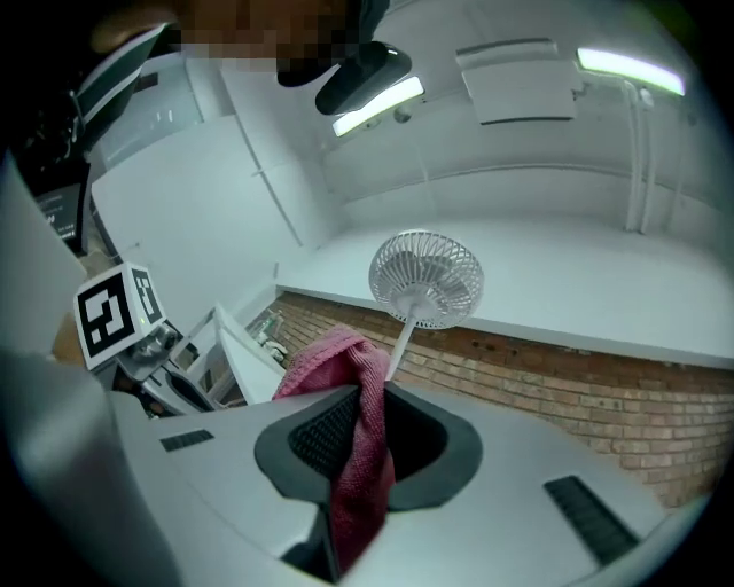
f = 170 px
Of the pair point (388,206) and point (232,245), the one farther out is point (388,206).
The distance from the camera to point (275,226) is 2.15 m.
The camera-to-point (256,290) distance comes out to 2.07 m.
